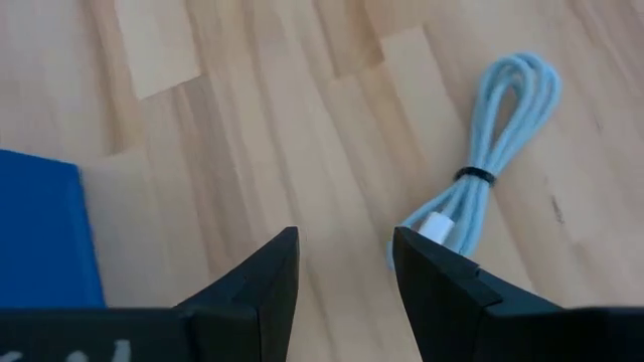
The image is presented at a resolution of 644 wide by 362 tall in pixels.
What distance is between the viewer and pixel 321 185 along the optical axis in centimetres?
16.4

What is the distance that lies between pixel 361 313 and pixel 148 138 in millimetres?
148

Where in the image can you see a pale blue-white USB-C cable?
(498, 142)

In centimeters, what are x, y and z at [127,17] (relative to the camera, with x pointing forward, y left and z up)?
(19.8, 11.7, 10.1)

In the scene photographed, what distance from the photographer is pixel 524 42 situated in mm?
158

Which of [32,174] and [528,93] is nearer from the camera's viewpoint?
[528,93]

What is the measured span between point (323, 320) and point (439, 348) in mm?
87

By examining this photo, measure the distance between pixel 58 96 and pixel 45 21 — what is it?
5.4 cm

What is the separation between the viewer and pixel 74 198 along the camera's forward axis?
0.580ft

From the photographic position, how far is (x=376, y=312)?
15.2cm

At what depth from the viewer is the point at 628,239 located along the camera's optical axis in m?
0.140

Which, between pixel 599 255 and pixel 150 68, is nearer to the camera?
pixel 599 255

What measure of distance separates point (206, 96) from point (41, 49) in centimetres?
12.1

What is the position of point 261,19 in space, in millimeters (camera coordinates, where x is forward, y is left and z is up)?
(183, 33, 92)

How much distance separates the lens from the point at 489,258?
5.79 inches

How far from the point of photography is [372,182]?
0.160 meters

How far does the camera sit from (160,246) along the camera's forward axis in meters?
0.173

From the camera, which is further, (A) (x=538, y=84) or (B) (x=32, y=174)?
(B) (x=32, y=174)
